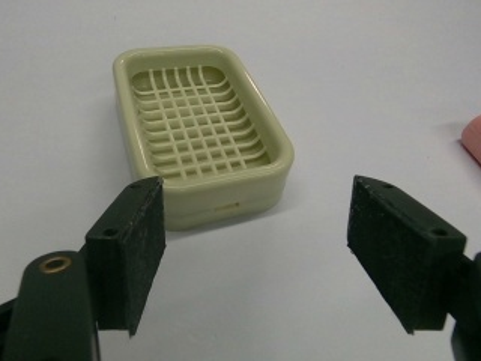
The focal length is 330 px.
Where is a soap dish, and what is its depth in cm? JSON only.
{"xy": [203, 140], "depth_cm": 19.3}
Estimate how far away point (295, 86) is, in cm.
26.7
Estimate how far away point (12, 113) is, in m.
0.210
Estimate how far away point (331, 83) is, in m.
0.277
